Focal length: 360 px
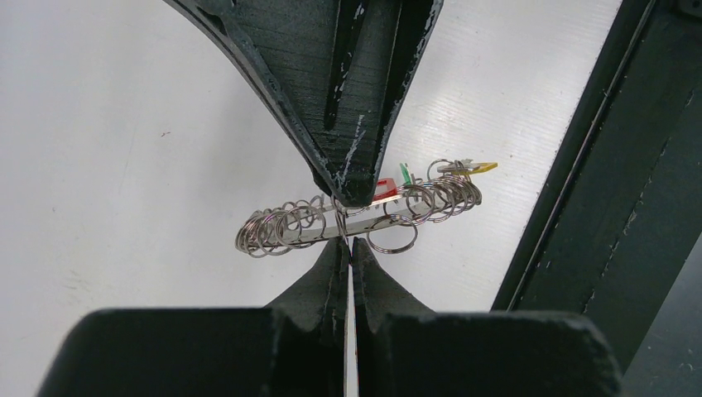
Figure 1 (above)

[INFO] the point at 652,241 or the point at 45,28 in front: The point at 652,241
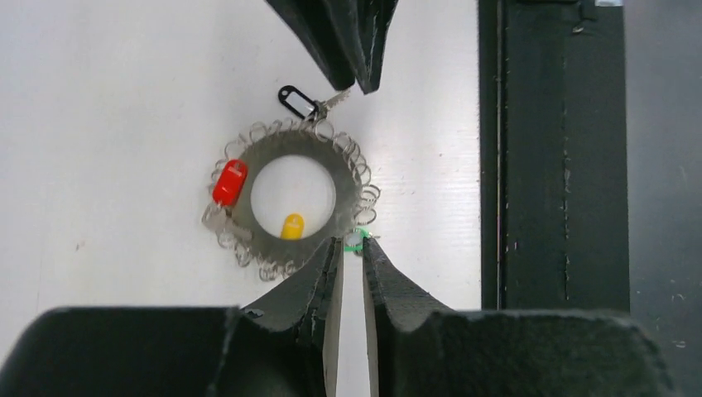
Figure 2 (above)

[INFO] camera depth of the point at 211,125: 38 centimeters
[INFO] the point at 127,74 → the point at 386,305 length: 42 centimeters
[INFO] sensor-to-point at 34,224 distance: 36 centimeters
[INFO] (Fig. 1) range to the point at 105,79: 41 centimeters
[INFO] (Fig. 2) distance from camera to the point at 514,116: 38 centimeters
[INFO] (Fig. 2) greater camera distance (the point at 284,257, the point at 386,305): The point at 284,257
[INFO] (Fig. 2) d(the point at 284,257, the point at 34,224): 26 centimeters
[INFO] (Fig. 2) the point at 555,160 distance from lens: 38 centimeters
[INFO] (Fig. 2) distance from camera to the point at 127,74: 38 centimeters
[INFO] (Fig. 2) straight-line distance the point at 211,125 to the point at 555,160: 36 centimeters
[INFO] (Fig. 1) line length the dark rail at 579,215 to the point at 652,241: 7 centimeters
